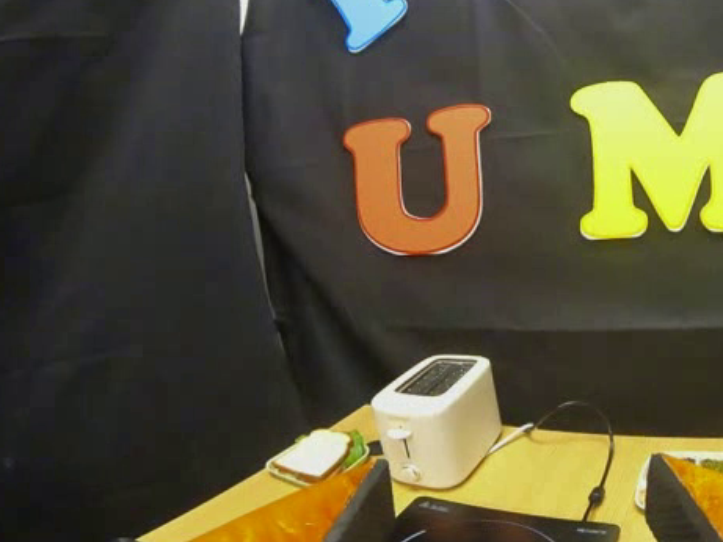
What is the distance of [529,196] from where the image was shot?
2.521ft

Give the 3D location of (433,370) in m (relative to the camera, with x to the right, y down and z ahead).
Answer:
(0.103, 0.170, 0.736)

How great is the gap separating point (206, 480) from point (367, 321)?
566 mm

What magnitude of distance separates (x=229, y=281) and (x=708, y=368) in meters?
0.953

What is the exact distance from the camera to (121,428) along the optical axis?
936 mm

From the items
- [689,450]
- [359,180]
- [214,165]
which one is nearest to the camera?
[689,450]

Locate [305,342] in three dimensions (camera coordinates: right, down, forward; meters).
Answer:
(-0.132, 0.178, 1.117)

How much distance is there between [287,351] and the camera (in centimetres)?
114.7

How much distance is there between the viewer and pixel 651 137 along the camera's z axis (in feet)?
2.095

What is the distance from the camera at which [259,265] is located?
112.9 centimetres

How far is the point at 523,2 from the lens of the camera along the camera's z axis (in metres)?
0.726

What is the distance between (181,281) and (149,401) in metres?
0.295

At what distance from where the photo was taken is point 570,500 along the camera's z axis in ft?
1.791

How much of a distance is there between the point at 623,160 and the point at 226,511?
849 millimetres

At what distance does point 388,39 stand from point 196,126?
479 mm

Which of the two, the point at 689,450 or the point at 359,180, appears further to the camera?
the point at 359,180

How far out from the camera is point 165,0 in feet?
3.330

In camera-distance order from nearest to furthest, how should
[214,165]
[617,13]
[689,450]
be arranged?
[689,450] → [617,13] → [214,165]

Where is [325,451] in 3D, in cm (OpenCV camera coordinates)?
(-7.1, 30.9, 72.7)

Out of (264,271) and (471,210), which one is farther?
(264,271)

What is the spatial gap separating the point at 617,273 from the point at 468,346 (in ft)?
1.006

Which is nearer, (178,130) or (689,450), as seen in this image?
(689,450)

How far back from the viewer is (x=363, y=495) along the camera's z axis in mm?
130
